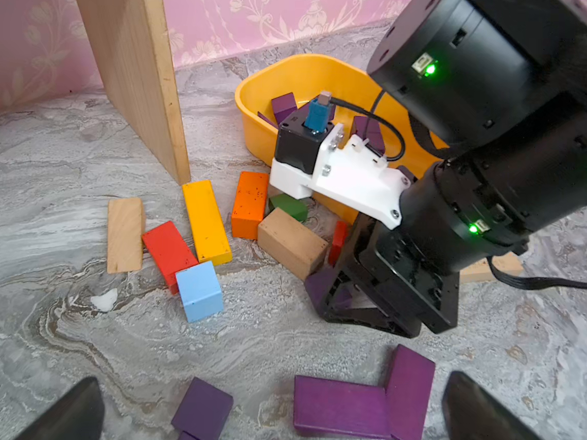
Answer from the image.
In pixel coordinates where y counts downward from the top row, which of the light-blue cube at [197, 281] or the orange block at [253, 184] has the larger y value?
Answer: the light-blue cube
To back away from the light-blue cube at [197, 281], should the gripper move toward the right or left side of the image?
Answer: right
